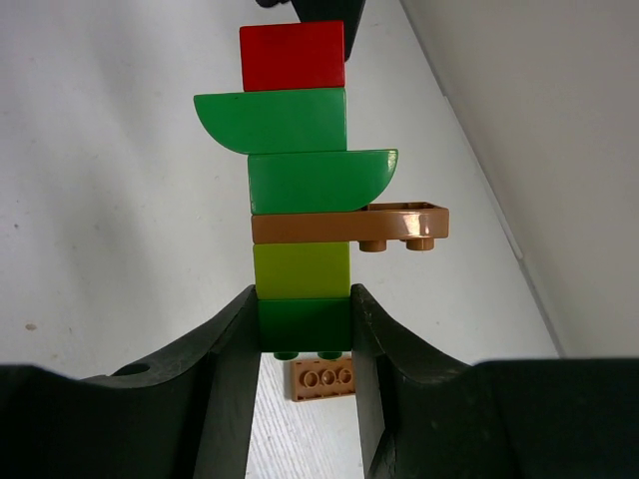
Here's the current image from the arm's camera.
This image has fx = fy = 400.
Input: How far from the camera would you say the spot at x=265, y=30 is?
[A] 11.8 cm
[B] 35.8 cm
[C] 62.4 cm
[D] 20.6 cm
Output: A
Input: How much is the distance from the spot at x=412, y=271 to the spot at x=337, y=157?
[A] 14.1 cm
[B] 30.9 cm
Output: B
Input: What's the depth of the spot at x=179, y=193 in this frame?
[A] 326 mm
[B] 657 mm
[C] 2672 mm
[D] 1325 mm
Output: A
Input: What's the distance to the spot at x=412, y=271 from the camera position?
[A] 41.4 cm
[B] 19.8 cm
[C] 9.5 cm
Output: A
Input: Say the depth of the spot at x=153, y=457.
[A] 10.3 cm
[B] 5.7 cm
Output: B
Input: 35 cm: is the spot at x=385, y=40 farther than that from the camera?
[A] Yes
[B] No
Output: A
